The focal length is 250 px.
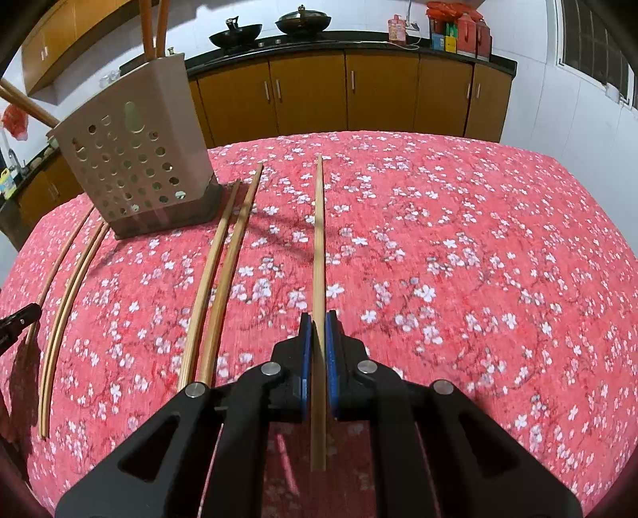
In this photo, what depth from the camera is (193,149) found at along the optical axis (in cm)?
16.3

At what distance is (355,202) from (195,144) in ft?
0.463

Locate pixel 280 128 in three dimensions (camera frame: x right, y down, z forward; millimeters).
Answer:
(-204, -693, 1169)

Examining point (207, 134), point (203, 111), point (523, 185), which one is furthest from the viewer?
point (207, 134)

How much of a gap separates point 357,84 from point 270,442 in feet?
4.469

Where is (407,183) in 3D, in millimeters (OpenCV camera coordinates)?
(83, -70, 212)

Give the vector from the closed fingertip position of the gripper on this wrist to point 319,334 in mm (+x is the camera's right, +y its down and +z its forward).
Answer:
(0, 1, -9)

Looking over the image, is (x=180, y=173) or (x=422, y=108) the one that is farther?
(x=422, y=108)

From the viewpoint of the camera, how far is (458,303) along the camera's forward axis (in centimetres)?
12.8

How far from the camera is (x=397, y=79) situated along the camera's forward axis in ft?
3.257

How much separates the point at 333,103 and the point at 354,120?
0.153m

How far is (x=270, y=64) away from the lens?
2.929 ft

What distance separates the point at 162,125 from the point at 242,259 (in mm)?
113

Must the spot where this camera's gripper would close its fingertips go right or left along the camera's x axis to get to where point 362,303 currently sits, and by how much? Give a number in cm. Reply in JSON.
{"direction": "right", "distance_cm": 2.4}

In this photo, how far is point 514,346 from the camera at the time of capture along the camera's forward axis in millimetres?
104

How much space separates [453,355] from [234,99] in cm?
133.3

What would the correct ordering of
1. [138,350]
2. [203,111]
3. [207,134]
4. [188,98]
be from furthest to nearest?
[207,134] → [203,111] → [188,98] → [138,350]

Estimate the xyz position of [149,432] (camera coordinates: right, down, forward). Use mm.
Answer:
(-46, 48, 42)

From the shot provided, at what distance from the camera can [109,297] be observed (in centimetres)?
14.6

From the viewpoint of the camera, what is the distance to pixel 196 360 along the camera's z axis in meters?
0.116

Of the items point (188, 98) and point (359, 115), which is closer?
point (188, 98)

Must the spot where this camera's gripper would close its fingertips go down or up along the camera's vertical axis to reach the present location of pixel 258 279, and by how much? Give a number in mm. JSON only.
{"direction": "up", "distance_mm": 24}

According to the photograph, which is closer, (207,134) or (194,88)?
(194,88)

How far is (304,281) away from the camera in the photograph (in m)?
0.148

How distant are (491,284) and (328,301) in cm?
10.9

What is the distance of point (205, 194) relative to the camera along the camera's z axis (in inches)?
7.29

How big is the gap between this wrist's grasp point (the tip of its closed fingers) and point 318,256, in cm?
4.9
